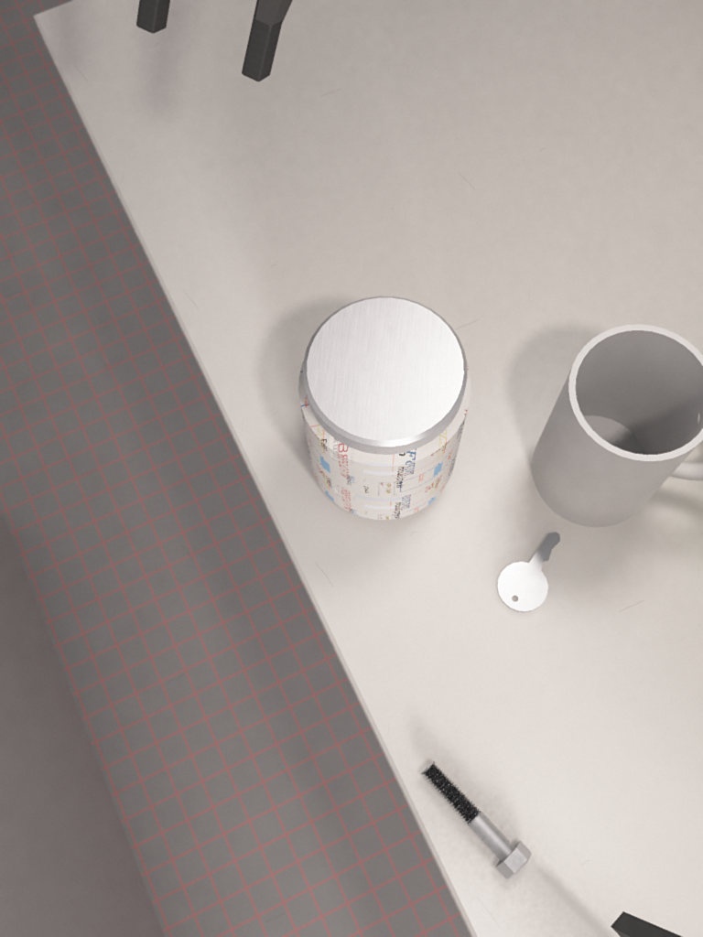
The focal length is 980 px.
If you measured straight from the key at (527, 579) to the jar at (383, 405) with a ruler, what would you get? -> approx 14.9 cm
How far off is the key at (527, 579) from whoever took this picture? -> Its depth is about 53.5 cm.
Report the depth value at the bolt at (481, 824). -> The depth is 48.6 cm.
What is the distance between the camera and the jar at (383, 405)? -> Depth: 44.7 cm.
